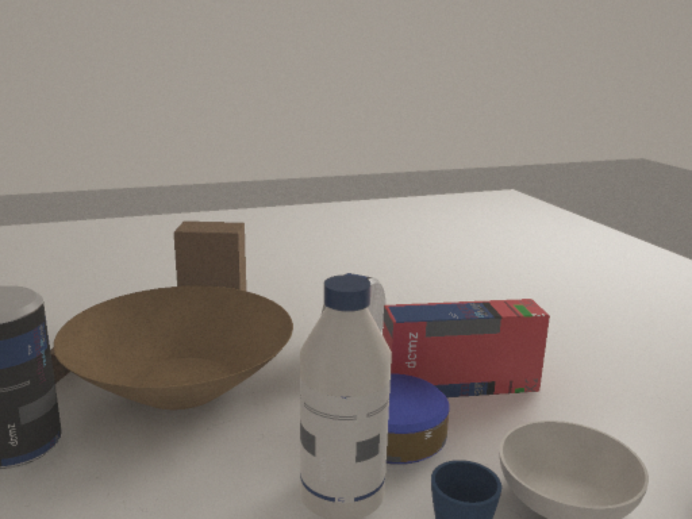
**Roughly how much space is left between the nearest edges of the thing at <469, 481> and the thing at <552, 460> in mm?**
11

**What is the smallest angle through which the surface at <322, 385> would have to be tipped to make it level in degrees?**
90

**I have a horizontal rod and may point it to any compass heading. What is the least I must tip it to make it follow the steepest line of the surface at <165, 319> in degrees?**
43

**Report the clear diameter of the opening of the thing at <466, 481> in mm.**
40

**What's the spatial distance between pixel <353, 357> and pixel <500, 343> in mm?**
220

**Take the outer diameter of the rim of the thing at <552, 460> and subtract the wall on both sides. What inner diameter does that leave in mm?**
94

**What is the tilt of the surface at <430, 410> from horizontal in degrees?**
1

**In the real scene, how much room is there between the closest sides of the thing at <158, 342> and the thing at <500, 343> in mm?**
82

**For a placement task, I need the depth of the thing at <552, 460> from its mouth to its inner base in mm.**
29

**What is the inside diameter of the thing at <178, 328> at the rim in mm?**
200

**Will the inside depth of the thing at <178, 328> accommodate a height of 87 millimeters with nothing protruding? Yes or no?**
no

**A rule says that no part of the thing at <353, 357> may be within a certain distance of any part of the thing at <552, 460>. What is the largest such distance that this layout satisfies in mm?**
79

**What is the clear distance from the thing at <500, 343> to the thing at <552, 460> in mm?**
93

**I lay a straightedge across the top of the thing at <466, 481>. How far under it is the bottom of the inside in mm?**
32

